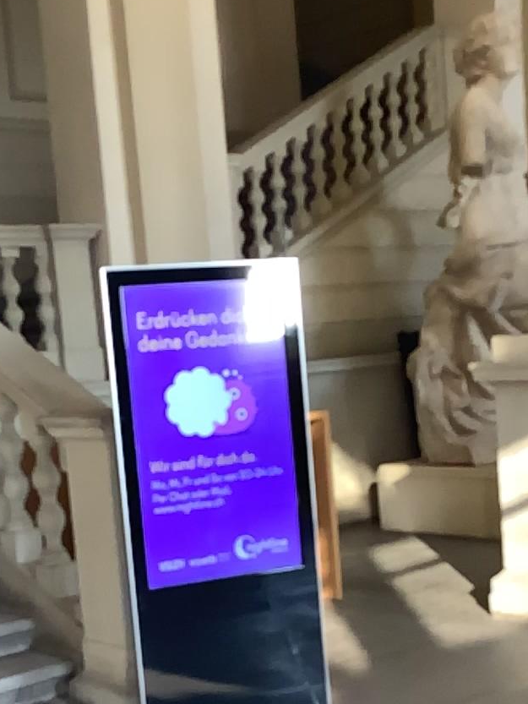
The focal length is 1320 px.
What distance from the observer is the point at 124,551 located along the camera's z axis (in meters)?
4.88

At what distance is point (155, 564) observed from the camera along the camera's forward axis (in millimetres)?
4823

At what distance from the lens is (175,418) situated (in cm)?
488

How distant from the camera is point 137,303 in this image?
4.93 m
